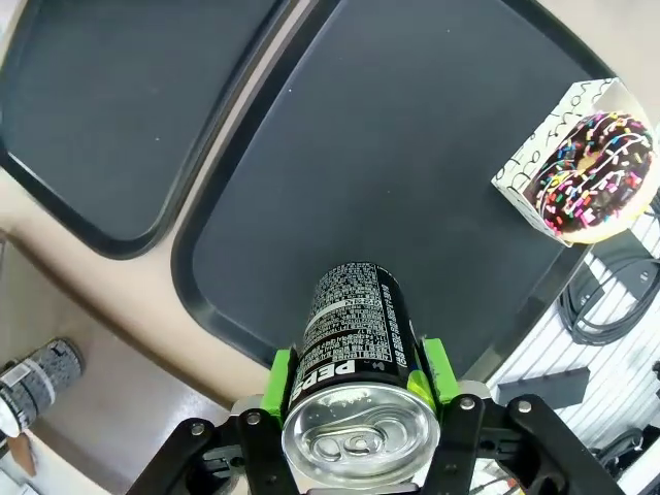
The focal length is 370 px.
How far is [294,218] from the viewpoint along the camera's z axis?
26.1 centimetres

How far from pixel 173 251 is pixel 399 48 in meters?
0.22

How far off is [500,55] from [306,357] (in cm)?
23.0

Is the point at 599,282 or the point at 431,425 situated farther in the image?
the point at 599,282

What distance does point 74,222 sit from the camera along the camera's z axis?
0.28 m

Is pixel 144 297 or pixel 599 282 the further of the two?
pixel 599 282

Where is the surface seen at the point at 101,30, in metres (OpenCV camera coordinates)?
(-0.187, -0.182, 0.227)

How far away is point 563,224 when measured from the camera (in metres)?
0.18

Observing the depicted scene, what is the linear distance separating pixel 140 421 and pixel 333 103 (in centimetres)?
35.7

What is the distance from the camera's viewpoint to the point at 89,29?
22.6 centimetres

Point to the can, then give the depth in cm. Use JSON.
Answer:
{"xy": [357, 339], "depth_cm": 12.4}

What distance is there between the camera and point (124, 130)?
0.25m

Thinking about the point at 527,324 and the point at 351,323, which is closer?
the point at 351,323

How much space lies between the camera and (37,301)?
1.002 feet

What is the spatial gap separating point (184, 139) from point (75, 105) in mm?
116

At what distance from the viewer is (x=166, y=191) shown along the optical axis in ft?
0.86

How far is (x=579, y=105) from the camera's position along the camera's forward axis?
0.19m

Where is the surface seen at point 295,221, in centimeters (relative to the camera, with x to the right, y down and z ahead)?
(-2.4, -2.2, 26.1)
